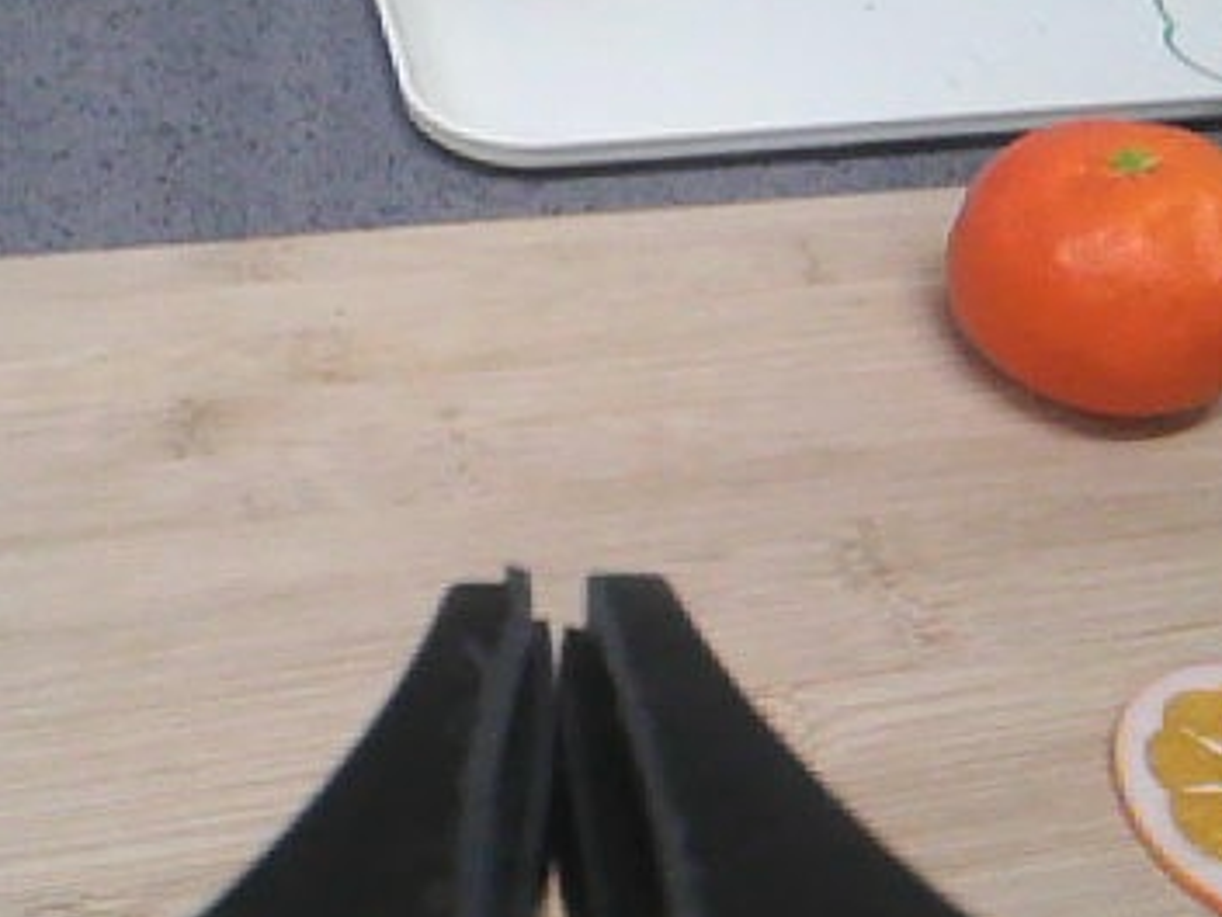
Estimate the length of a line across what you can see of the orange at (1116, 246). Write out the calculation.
Real size ≈ 6.4 cm
Endpoints: (1116, 123), (1116, 415)
Apparent size = 415 − 123 = 292 px
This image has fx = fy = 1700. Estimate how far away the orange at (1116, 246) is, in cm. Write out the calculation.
Depth = focal length × real size / apparent size = 1700 × 6.4 / 292 = 37.3 cm
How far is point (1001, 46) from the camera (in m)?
0.532
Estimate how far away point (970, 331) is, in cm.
38.3
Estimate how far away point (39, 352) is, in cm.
36.8
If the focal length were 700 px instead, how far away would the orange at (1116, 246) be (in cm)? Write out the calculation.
Depth = focal length × real size / apparent size = 700 × 6.4 / 292 = 15.3 cm
